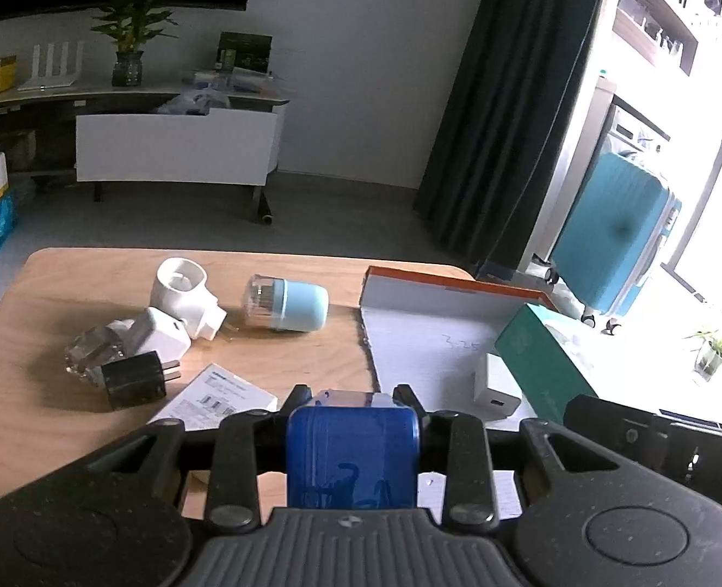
Given the spot at (381, 57) and the spot at (684, 163), return the one farther from the camera.
the spot at (684, 163)
Can you tell me which is farther away, the spot at (316, 98) or the spot at (681, 153)?
the spot at (681, 153)
How far is the spot at (152, 204) to the spot at (369, 115), in metres?
0.91 meters
Is the spot at (369, 115) located more distant from the camera compared to the spot at (152, 204)?
yes
